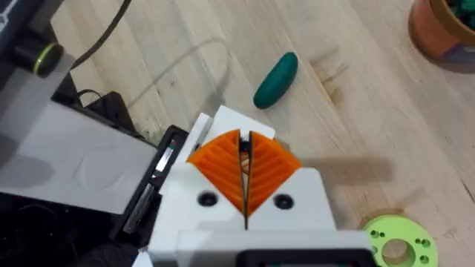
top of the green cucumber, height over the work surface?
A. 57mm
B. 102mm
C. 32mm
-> C. 32mm
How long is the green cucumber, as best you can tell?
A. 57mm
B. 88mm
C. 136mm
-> B. 88mm
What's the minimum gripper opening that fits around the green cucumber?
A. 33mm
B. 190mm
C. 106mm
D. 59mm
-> A. 33mm
